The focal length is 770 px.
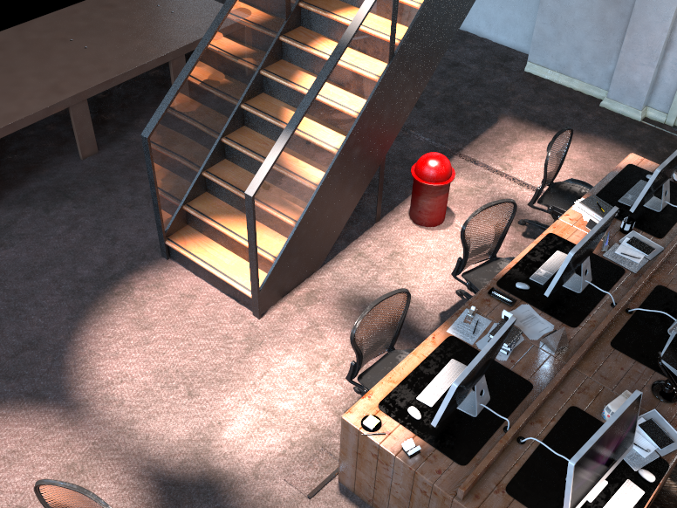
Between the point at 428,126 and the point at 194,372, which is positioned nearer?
the point at 194,372

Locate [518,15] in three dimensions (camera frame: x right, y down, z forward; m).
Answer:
(2.32, -3.07, 10.00)

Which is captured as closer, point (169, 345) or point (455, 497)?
point (455, 497)

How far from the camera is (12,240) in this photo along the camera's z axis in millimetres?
7125

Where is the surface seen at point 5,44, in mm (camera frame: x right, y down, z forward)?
(-3507, -2200, 8341)

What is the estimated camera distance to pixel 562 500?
443cm

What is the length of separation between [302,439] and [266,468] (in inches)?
13.5

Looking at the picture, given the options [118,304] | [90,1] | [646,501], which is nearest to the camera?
[646,501]

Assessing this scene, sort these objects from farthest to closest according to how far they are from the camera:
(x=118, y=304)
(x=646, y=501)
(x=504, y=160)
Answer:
(x=504, y=160)
(x=118, y=304)
(x=646, y=501)

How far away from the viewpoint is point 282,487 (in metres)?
5.28

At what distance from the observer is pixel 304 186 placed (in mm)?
6174

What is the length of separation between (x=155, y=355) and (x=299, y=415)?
1286mm

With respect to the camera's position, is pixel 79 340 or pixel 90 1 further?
pixel 90 1

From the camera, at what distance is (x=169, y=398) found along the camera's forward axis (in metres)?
5.82

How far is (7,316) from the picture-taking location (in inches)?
252

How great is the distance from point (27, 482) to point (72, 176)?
3.52 meters

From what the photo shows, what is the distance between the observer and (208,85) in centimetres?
647

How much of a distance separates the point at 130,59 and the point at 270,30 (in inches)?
83.8

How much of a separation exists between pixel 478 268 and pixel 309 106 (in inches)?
76.5

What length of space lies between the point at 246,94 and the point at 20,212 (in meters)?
2.47

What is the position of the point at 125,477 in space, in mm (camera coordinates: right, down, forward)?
(-1465, 1532, 5316)

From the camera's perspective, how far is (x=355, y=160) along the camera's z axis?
6596 mm

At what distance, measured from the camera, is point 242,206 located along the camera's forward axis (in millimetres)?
6784
